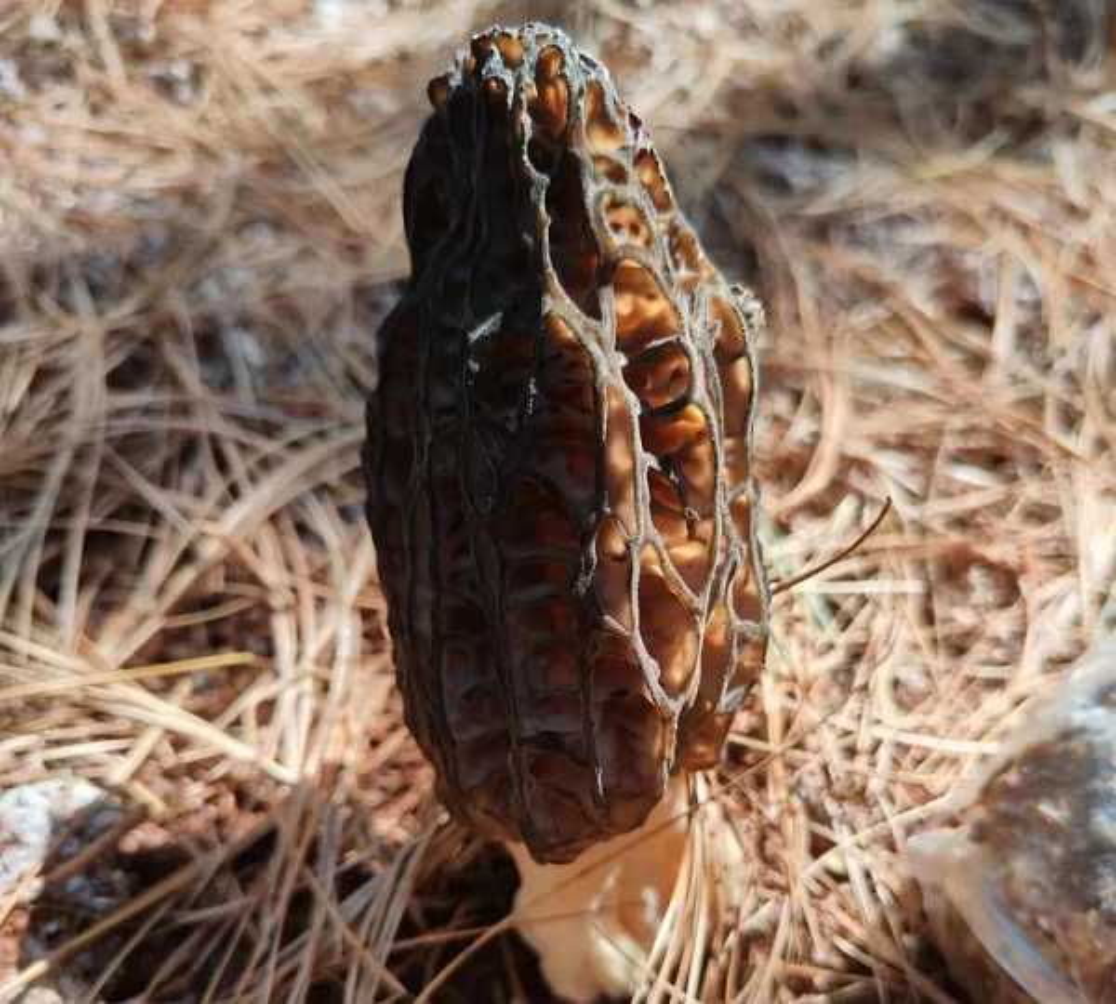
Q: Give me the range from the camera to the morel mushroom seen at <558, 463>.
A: 19.2 cm
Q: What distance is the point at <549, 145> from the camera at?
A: 18.8 cm
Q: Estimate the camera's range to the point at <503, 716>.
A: 20.6 cm
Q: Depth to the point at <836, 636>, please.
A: 26.0 cm
